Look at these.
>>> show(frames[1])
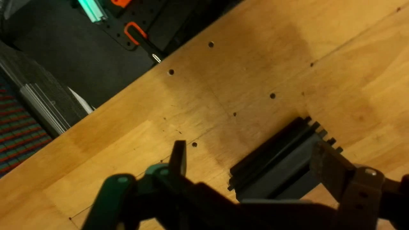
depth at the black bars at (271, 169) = 0.405 m
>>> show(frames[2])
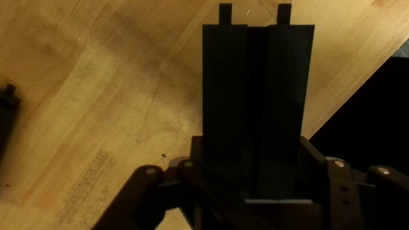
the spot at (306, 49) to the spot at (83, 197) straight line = 0.339 m
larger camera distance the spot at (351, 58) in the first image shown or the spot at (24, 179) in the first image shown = the spot at (24, 179) in the first image shown
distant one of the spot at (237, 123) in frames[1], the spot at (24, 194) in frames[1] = the spot at (24, 194) in frames[1]
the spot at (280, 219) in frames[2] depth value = 0.086 m
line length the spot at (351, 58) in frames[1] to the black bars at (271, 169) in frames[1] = 0.220 m
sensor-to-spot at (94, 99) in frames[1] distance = 0.517 m
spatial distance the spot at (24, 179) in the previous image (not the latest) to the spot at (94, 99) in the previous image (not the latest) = 0.204 m
